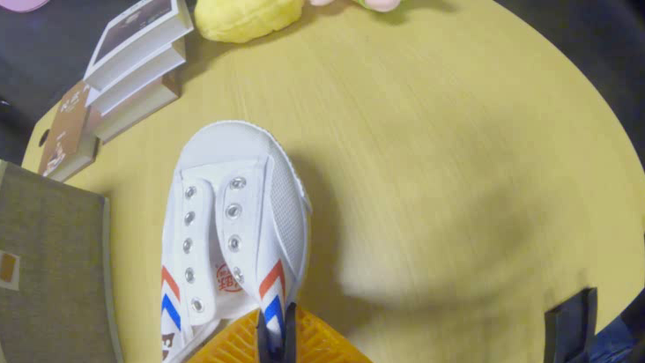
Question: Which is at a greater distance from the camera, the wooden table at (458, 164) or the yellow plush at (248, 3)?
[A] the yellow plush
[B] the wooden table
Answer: [A] the yellow plush

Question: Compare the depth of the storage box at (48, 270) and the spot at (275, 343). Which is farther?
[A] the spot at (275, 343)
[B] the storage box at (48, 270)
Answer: [B] the storage box at (48, 270)

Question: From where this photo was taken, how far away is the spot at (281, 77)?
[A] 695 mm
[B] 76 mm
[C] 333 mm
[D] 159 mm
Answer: [C] 333 mm

